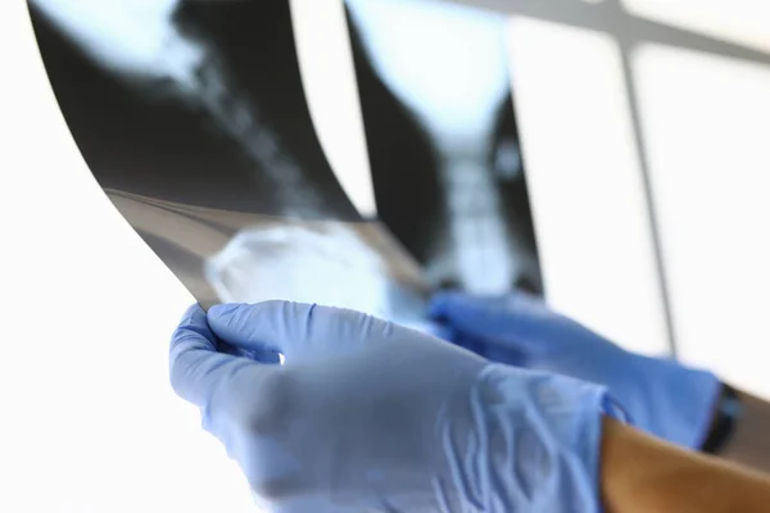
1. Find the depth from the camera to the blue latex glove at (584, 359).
26.9 in
